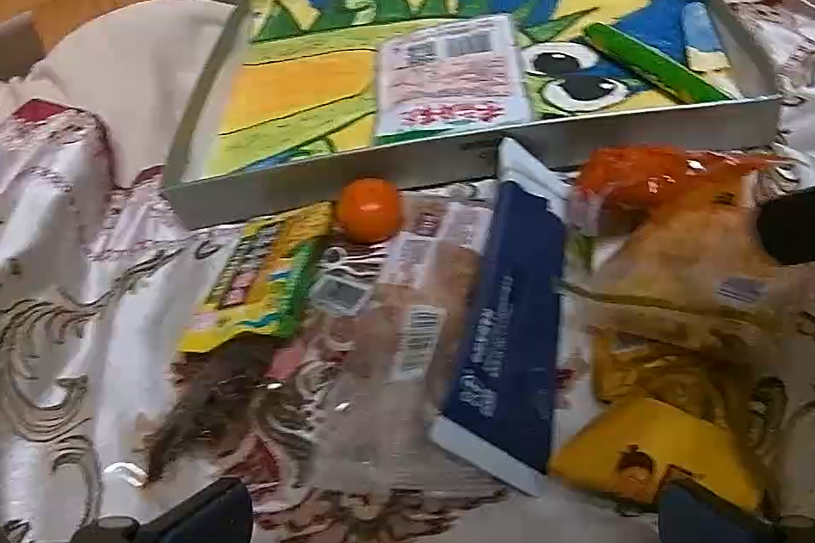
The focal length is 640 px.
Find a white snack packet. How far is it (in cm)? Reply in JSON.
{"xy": [447, 82], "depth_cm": 38.5}
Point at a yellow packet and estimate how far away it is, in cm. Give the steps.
Location: (659, 447)
Edge pixels: (648, 508), (681, 410)
Span in the image = √((681 - 648)² + (508 - 410)²) = 103 px
Physical span ≈ 3.0 cm
Depth = focal length × physical span / span in the image = 640 × 3.0 / 103 = 18.6 cm
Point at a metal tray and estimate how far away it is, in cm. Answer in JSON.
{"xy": [453, 158], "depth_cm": 32.2}
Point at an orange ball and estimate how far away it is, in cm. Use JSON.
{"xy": [368, 206], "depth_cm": 30.9}
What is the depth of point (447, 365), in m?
0.211
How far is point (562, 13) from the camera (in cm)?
43.4
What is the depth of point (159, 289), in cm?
31.4
